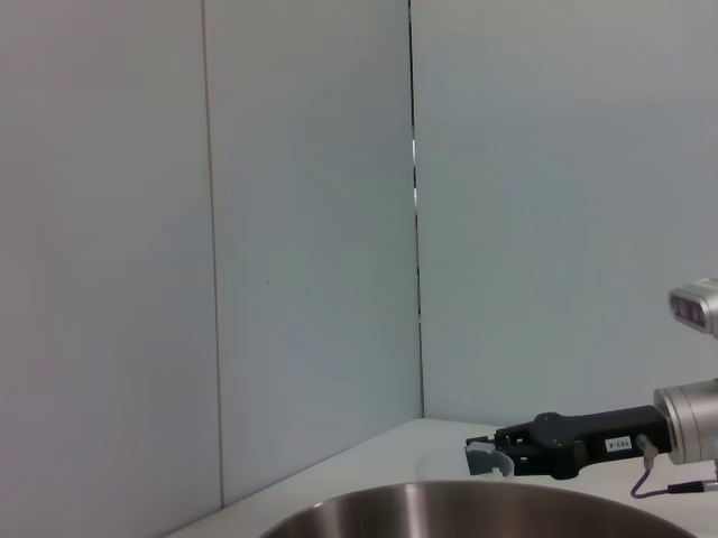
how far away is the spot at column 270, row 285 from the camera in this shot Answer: Approx. 70.1 cm.
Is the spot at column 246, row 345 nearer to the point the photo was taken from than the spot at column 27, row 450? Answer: No.
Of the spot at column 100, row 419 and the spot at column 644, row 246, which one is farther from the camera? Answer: The spot at column 644, row 246.
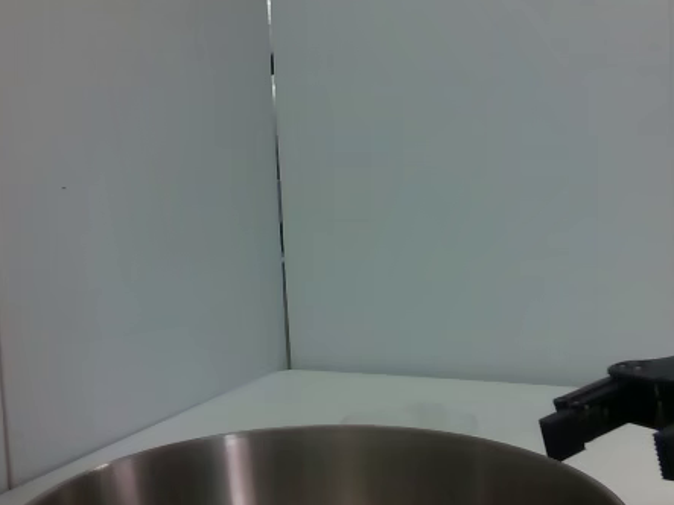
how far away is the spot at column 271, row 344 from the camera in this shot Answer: Approx. 95.4 cm.
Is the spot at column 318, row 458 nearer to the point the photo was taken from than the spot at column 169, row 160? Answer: Yes.
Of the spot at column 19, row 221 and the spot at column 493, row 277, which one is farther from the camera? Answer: The spot at column 493, row 277.
